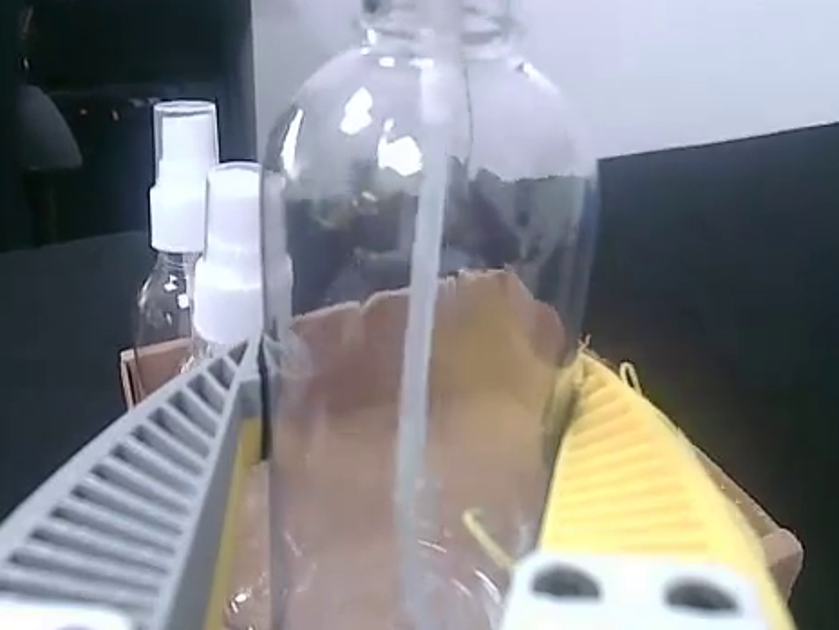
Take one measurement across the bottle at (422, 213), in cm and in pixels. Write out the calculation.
Physical span ≈ 4.2 cm
Edges: (264, 212), (595, 215)
Span in the image = sqrt((595 - 264)^2 + (215 - 212)^2) = 331 px
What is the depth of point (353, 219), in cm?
9.5
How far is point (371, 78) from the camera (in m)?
0.10
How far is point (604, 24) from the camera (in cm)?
99.5
